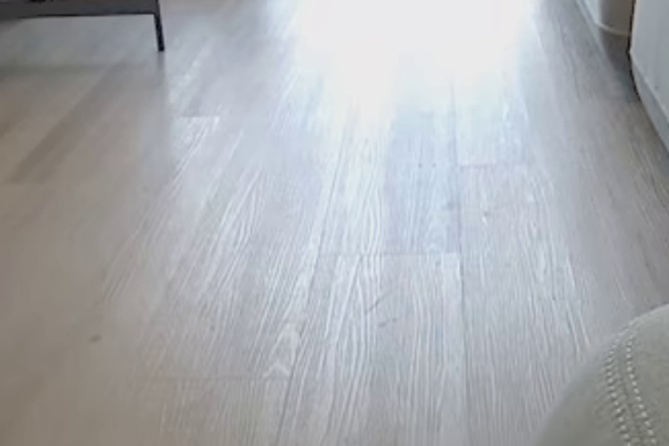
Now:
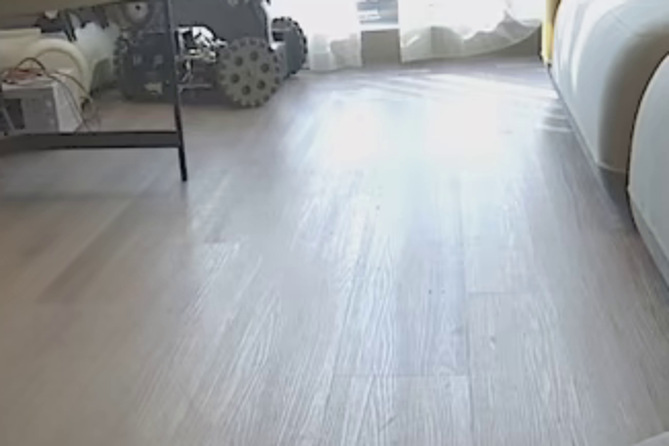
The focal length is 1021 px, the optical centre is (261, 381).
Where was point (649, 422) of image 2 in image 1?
[648, 298]
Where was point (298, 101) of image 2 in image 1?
out of view
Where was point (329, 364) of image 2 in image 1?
[313, 241]
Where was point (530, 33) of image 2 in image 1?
out of view
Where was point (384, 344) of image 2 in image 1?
[371, 219]
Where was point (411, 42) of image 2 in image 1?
out of view
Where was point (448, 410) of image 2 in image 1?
[436, 286]
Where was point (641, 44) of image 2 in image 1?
out of view
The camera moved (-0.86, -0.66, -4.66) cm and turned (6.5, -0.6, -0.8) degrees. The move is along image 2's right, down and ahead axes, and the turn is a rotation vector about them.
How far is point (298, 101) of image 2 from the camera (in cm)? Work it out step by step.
In image 1: out of view, so can't triangulate
Depth: about 324.1 cm
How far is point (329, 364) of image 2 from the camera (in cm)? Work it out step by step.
In image 1: (313, 241)
Lens distortion: small
Corrected for the turn = (313, 241) rotated by (-6.5, 0.6, 0.8) degrees = (324, 358)
Disparity in y = 358 - 364 = -6 px, too small to triangulate
Depth: about 141.4 cm
